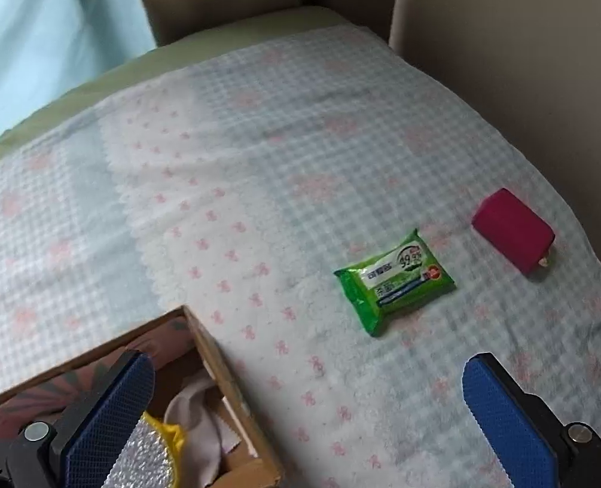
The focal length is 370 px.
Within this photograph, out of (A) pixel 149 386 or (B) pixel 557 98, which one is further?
(B) pixel 557 98

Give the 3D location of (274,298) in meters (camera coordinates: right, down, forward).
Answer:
(-0.028, 0.060, 0.402)

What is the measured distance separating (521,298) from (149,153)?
21.30 inches

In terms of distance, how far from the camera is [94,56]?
29.85 inches

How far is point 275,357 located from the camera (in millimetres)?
373

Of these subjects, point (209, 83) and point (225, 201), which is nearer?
point (225, 201)

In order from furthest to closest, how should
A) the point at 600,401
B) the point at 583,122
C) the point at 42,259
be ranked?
the point at 583,122
the point at 42,259
the point at 600,401

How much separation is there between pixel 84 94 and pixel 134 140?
217mm

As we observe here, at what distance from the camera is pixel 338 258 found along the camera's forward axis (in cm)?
42.0

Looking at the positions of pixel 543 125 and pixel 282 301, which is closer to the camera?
pixel 282 301

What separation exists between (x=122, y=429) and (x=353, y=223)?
0.378 metres

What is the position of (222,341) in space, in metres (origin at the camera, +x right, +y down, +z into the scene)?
(-0.084, 0.104, 0.383)

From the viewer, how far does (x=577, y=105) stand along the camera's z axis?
1.544 feet

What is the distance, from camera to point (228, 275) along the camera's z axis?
1.364 feet

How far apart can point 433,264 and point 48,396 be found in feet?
1.446

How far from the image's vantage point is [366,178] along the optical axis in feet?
1.536

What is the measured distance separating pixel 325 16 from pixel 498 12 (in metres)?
0.362

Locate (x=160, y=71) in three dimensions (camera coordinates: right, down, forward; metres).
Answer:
(-0.257, -0.315, 0.587)

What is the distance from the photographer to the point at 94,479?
0.220ft

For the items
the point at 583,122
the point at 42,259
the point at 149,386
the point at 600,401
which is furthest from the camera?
the point at 583,122

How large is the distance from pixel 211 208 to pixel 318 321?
0.194 meters

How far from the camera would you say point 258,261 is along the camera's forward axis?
1.384 ft

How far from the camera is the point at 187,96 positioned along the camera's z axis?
1.806 ft
